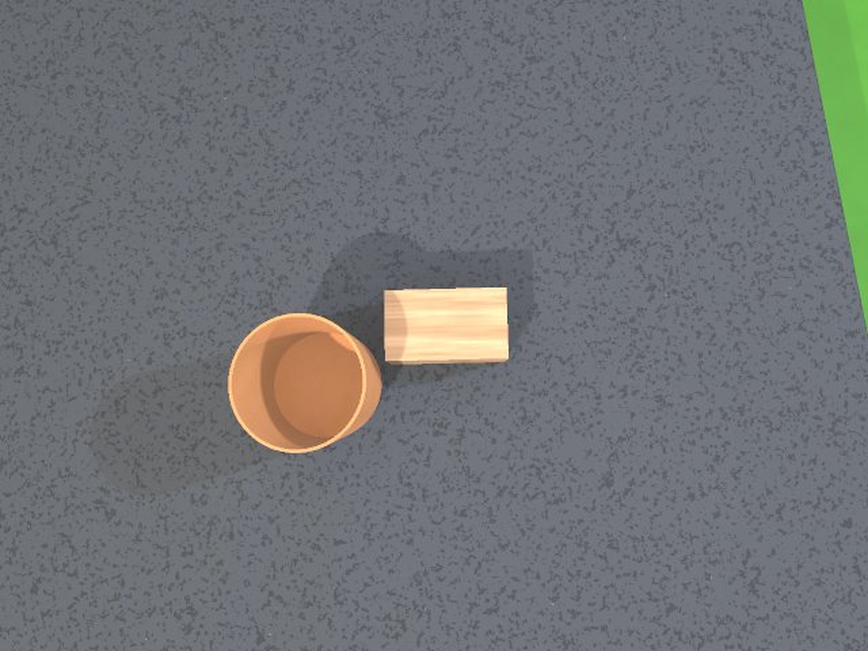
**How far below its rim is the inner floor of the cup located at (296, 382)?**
~6.5 cm.

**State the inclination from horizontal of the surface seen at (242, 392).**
~89°.

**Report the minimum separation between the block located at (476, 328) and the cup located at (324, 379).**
~0.7 cm.

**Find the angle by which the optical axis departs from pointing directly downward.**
~7°.

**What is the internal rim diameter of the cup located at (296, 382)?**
~6.4 cm.

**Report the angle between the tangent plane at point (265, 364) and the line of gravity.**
~1°.

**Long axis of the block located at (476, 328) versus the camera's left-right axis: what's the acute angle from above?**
~1°.

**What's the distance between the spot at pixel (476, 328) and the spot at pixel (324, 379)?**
~9.6 cm.

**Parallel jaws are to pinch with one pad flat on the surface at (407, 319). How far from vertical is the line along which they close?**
~0°.

